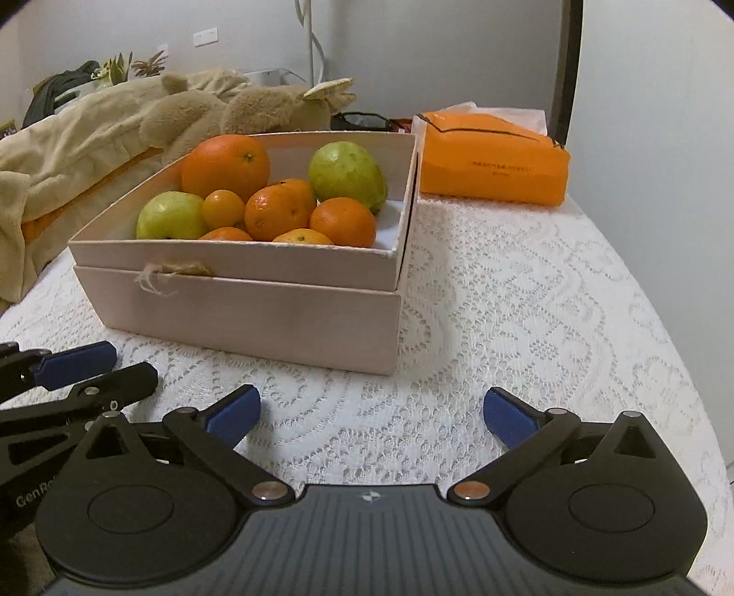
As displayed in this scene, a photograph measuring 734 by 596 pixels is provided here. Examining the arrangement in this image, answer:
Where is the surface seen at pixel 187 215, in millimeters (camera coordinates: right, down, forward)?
(-119, -61, 196)

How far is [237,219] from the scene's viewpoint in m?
0.205

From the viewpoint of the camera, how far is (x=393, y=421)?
0.148 m

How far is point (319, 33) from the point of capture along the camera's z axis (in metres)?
1.313

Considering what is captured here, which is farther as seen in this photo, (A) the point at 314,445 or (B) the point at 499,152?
(B) the point at 499,152

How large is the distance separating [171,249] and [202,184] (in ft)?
0.373

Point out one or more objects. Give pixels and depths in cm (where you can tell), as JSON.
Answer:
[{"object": "white lace cloth", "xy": [528, 293]}, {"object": "large orange", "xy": [226, 165], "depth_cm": 21.9}, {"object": "orange tissue pack", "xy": [494, 168], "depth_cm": 28.7}]

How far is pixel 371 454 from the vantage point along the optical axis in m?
0.136

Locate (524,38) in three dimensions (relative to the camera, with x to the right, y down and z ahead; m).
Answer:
(0.765, -1.359, 1.191)

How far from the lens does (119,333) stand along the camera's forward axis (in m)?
0.184

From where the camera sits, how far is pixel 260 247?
128 mm

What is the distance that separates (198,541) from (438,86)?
1875 millimetres

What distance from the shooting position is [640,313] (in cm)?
19.9

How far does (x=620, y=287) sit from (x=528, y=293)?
0.092 meters

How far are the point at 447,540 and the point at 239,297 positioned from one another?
0.426 feet

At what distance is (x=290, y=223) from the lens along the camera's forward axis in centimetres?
20.9

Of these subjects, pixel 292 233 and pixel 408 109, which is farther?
pixel 408 109

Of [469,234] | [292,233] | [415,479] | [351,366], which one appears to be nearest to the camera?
[415,479]
